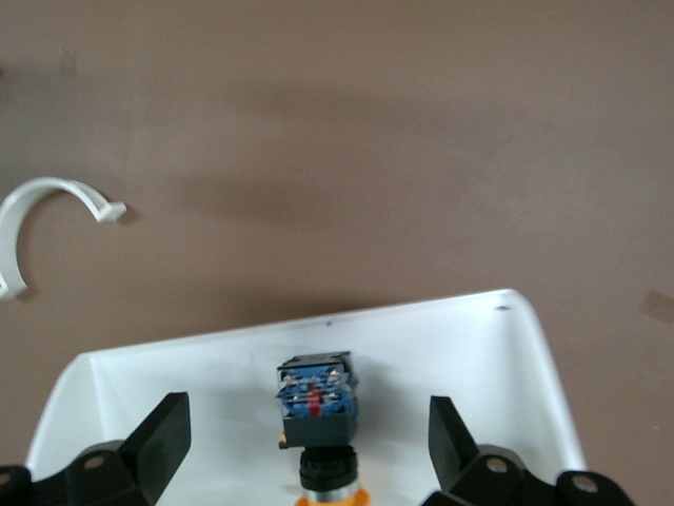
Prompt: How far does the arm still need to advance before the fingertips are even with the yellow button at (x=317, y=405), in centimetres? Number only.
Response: 3.1

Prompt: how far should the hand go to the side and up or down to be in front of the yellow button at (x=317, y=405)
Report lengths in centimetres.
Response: right 0.0, then down 1.7

